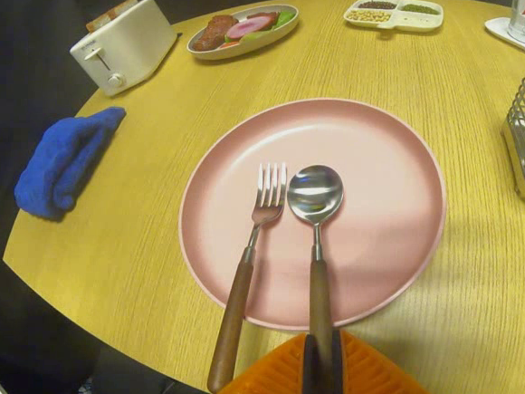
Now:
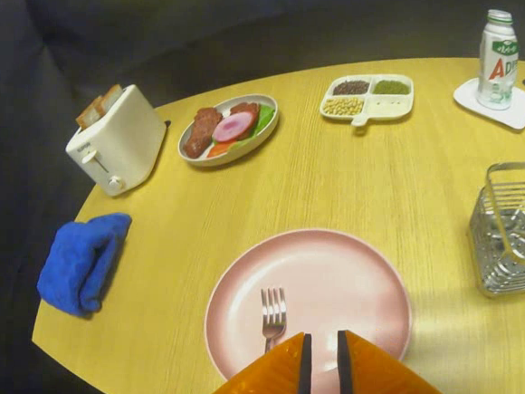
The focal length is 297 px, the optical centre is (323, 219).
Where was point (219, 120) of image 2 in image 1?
[234, 24]
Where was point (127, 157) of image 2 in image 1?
[132, 56]
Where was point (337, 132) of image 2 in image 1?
[360, 35]
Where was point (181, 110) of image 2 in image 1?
[195, 23]
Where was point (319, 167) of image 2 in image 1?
[340, 60]
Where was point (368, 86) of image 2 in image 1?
[396, 6]
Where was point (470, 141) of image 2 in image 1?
[501, 61]
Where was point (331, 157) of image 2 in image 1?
[352, 52]
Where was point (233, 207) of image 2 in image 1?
[238, 93]
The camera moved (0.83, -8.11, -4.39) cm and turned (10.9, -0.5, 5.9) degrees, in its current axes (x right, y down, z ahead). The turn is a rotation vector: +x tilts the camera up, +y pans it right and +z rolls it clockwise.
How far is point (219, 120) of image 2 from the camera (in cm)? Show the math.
Same point in image 1: (234, 24)
Lens distortion: too large to triangulate
Depth by eye ≈ 51.8 cm
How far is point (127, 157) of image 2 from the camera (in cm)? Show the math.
Same point in image 1: (132, 56)
Lens distortion: too large to triangulate
Depth by eye ≈ 43.2 cm
